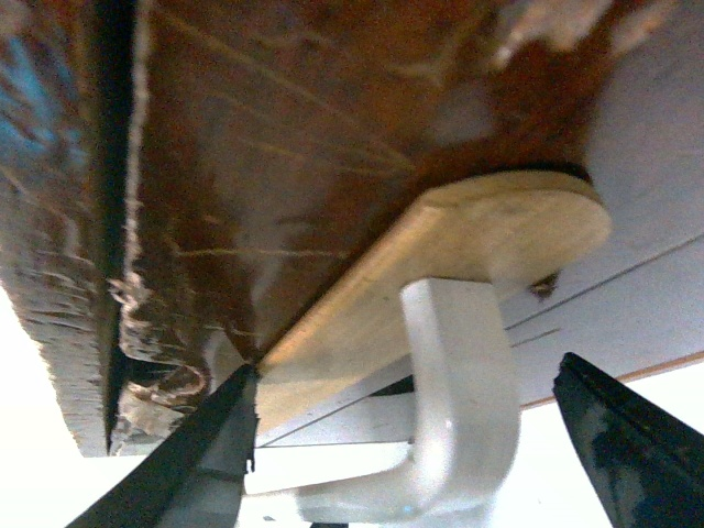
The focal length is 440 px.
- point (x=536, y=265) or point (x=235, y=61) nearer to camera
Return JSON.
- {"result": "point (x=235, y=61)"}
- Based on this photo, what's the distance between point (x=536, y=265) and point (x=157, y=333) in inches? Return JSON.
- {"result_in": 2.6}
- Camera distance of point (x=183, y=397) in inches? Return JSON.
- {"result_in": 4.7}
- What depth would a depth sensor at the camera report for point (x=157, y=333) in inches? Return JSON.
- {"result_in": 3.2}
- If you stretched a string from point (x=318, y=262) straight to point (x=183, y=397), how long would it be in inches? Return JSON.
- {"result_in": 3.2}
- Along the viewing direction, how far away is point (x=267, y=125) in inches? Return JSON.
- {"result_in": 1.6}
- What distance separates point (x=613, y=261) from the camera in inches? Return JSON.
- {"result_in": 2.8}
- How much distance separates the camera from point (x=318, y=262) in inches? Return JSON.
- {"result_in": 2.4}
